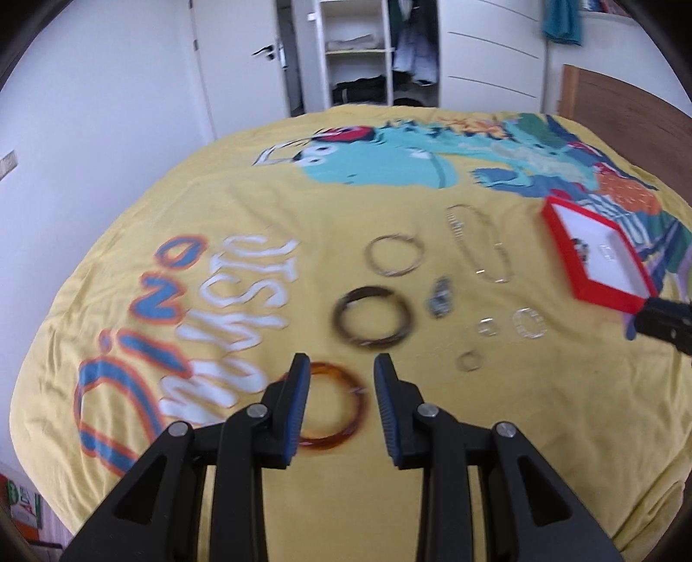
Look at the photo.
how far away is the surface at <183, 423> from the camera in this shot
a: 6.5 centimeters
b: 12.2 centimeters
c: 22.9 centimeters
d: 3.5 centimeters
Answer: a
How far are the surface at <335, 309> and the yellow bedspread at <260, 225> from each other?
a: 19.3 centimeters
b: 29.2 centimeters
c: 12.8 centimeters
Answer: a
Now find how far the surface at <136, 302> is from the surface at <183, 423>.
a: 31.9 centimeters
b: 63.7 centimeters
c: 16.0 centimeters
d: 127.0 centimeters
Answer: a
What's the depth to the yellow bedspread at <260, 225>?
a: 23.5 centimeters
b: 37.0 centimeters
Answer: b
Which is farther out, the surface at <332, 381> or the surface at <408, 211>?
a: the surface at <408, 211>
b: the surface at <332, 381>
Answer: a
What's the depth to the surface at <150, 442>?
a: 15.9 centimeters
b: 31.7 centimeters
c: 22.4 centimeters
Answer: a
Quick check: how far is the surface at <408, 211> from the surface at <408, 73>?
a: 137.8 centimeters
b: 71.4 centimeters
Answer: a
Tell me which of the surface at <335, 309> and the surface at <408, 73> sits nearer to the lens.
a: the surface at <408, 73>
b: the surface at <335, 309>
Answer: b
